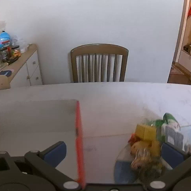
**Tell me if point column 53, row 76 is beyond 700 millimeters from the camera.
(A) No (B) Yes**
(B) Yes

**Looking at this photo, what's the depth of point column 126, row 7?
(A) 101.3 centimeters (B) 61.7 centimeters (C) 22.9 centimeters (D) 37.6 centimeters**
(A) 101.3 centimeters

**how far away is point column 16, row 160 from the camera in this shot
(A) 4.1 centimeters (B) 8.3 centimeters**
(B) 8.3 centimeters

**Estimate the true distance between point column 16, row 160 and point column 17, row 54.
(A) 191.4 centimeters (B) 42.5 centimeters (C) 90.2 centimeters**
(C) 90.2 centimeters

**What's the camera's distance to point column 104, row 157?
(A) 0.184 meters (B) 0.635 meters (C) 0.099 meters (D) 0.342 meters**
(D) 0.342 meters

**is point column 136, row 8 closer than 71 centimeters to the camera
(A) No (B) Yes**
(A) No

